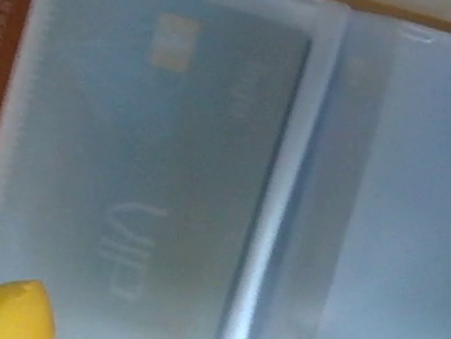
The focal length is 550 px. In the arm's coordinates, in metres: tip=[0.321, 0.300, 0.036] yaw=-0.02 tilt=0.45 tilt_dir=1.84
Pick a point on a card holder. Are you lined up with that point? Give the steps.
Card holder: pixel (336, 209)
Where the gripper would land: (308, 280)
Offset right in the image: about 0.006 m
Offset up in the image: about 0.014 m
Image right, in the arm's axes = (cos(yaw), sin(yaw)) = (cos(-0.02), sin(-0.02)) = (1.000, -0.020)
Image up, in the arm's axes = (-sin(yaw), cos(yaw)) = (0.020, 1.000)
Move = offset right * image right + offset up * image up = 0.006 * (1.000, -0.020) + 0.014 * (0.020, 1.000) = (0.006, 0.014) m
Target = tip + move = (0.321, 0.300) + (0.006, 0.014) = (0.327, 0.314) m
Distance to move = sqrt(0.006^2 + 0.014^2) = 0.015 m
Lined up (within 0.02 m)? 0.015 < 0.02, so yes
